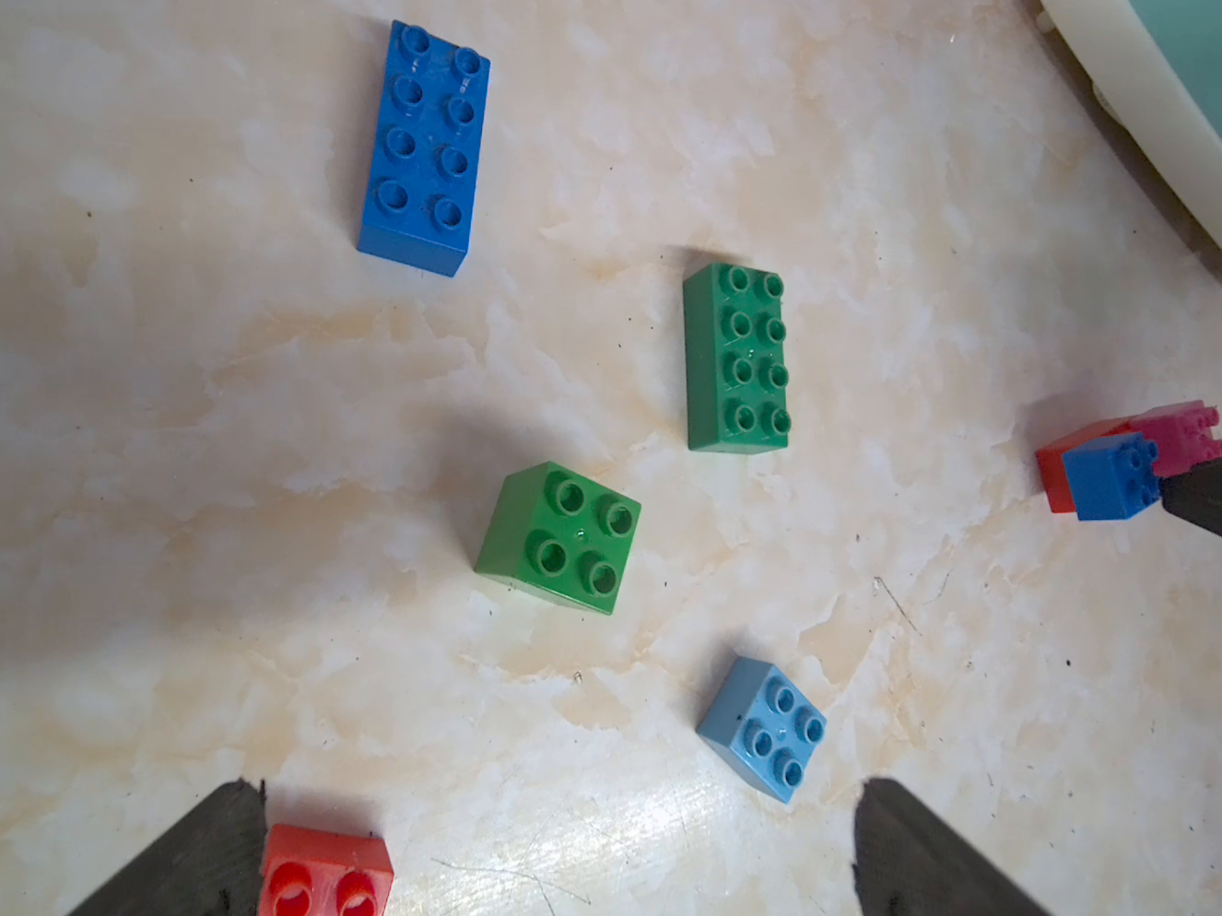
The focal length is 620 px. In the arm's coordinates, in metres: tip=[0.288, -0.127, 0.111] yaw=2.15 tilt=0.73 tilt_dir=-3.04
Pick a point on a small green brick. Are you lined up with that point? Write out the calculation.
Small green brick: pixel (559, 533)
Spot straight below the gripper: (424, 709)
Gap right in the image ≈ 0.028 m
Gap up in the image ≈ 0.047 m
Image right, in the arm's axes = (cos(yaw), sin(yaw)) = (cos(2.15), sin(2.15)) = (-0.547, 0.837)
Image up, in the arm's axes = (-sin(yaw), cos(yaw)) = (-0.837, -0.547)
Move = gap right × image right + gap up × image up = 0.028 × (-0.547, 0.837) + 0.047 × (-0.837, -0.547) = (-0.055, -0.002) m
Target = tip + move = (0.288, -0.127) + (-0.055, -0.002) = (0.233, -0.129) m
Length of the move = √((-0.055)² + (-0.002)²) = 0.055 m
Lined up (within 0.02 m)? 0.055 ≥ 0.02, so no
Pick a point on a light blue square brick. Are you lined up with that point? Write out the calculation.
Light blue square brick: pixel (762, 725)
Spot straight below the gripper: (424, 709)
Gap right in the image ≈ 0.110 m
Gap up in the image ≈ -0.010 m
Image right, in the arm's axes = (cos(yaw), sin(yaw)) = (cos(2.15), sin(2.15)) = (-0.547, 0.837)
Image up, in the arm's axes = (-sin(yaw), cos(yaw)) = (-0.837, -0.547)
Move = gap right × image right + gap up × image up = 0.110 × (-0.547, 0.837) + (-0.010) × (-0.837, -0.547) = (-0.052, 0.098) m
Target = tip + move = (0.288, -0.127) + (-0.052, 0.098) = (0.236, -0.029) m
Length of the move = √((-0.052)² + 0.098²) = 0.111 m
Lined up (within 0.02 m)? 0.111 ≥ 0.02, so no
